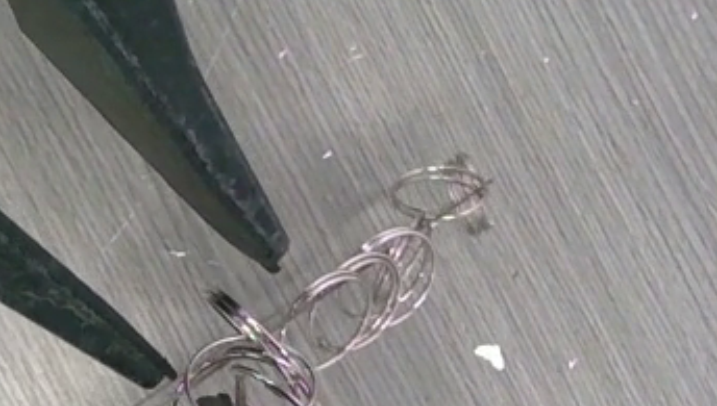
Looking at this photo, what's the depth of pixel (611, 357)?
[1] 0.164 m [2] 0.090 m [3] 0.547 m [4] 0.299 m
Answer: [4] 0.299 m
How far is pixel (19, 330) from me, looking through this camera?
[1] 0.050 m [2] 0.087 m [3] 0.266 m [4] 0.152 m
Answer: [3] 0.266 m
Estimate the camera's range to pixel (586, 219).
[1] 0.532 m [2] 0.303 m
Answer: [2] 0.303 m
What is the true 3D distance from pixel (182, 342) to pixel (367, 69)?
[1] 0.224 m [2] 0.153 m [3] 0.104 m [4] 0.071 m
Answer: [3] 0.104 m
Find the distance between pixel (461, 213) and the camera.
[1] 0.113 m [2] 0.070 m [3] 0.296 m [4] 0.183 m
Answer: [3] 0.296 m
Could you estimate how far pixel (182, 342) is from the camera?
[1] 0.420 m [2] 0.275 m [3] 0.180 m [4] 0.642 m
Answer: [2] 0.275 m
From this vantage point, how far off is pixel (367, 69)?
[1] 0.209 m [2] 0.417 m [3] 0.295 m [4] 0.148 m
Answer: [3] 0.295 m
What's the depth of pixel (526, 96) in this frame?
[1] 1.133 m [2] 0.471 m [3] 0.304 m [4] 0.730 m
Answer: [3] 0.304 m
